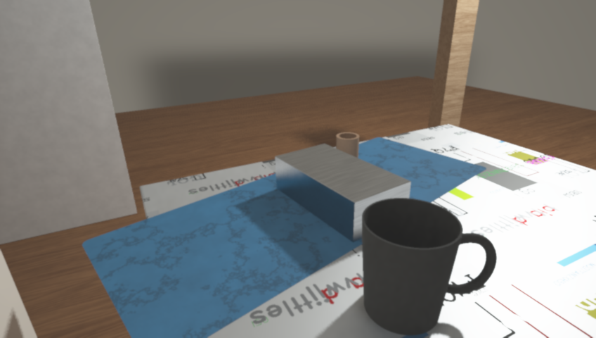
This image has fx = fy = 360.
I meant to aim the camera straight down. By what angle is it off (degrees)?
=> 67
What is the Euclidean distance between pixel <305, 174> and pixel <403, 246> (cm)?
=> 26.1
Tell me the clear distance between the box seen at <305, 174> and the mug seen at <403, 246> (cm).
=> 7.6
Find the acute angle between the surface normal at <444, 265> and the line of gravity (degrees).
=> 86
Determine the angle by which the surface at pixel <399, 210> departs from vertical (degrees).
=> 3
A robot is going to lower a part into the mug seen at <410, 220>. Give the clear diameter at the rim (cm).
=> 8.7
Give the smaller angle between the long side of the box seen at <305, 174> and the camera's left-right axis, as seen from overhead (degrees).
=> 56
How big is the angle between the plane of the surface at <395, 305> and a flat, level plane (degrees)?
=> 86
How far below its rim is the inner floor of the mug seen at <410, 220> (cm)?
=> 10.2
